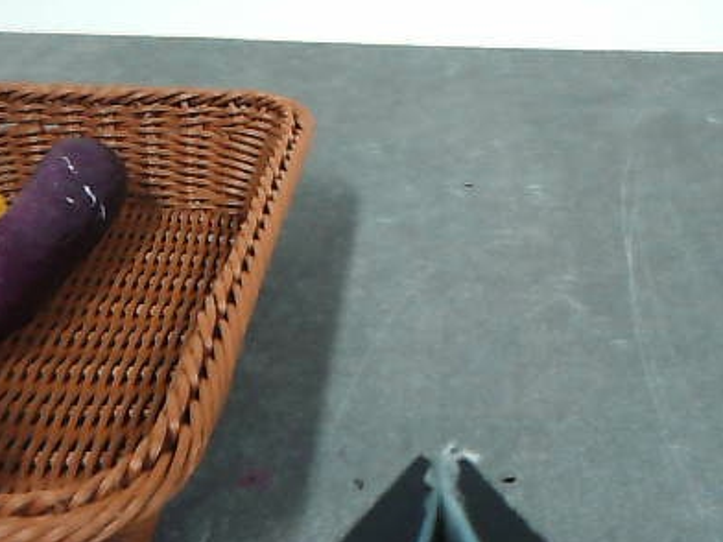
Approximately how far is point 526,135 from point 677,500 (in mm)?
326

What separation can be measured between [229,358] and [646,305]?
211 millimetres

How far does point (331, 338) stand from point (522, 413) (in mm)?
91

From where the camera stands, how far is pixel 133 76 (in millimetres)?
639

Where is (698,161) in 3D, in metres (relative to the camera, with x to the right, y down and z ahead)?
(0.216, -0.071, 0.520)

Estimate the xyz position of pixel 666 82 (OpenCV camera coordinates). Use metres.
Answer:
(0.244, -0.152, 0.655)

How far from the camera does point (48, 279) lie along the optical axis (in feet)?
1.127

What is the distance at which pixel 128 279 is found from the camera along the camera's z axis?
0.385m

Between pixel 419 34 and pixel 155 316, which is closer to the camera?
pixel 155 316

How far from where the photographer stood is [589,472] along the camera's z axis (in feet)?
0.949

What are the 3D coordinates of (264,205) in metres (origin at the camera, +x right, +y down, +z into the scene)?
(-0.038, -0.026, 0.334)

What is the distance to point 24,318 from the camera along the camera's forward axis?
0.335 meters

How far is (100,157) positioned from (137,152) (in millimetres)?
47

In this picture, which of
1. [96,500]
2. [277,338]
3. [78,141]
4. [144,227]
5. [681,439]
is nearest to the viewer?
[96,500]

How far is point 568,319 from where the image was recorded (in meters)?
0.370

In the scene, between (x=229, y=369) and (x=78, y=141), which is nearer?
(x=229, y=369)

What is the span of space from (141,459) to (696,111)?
51.5cm

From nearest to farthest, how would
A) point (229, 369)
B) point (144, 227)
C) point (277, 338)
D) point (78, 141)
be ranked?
1. point (229, 369)
2. point (277, 338)
3. point (78, 141)
4. point (144, 227)

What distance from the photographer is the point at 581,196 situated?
478 mm

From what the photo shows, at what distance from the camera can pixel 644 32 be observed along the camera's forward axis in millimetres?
701

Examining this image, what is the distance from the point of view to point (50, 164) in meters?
0.368

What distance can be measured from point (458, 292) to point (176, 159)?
0.511ft

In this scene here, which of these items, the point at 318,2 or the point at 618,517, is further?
the point at 318,2
